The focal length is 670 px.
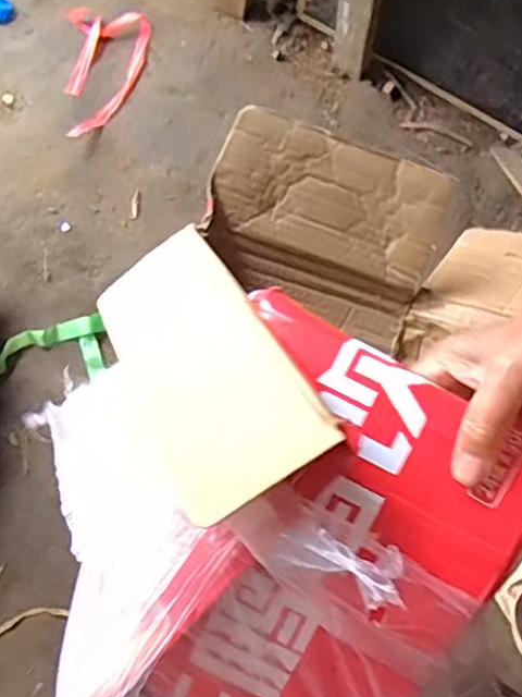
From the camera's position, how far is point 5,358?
117.4cm

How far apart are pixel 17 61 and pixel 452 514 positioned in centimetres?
131.8

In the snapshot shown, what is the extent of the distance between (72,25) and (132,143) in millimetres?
296

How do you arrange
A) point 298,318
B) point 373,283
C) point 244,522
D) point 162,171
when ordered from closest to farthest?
point 244,522
point 298,318
point 373,283
point 162,171

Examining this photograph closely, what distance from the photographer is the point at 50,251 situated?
1222 millimetres

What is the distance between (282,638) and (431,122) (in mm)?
1182

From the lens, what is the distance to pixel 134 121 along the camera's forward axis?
1.294 meters

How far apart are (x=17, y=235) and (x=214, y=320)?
3.083ft

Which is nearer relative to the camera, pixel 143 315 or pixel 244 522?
pixel 244 522

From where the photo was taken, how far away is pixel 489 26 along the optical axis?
3.761 ft

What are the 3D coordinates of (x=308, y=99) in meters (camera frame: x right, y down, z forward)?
(0.091, -0.482, 1.335)

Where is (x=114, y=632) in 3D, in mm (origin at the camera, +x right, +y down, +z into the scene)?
(-84, 164, 378)

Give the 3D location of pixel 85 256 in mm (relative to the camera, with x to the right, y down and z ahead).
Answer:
(-325, -169, 1237)

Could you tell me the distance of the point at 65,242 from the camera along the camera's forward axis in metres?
1.231

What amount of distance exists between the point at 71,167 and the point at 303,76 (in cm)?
49.0

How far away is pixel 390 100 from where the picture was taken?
1341 millimetres

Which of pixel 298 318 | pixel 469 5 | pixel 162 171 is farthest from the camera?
pixel 162 171

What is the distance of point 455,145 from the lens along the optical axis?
1.330 metres

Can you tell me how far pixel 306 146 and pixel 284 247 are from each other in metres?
0.077

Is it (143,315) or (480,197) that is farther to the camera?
(480,197)

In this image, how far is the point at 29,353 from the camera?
118.7 cm

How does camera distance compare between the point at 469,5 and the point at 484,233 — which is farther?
the point at 469,5

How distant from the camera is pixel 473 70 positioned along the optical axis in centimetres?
124.2
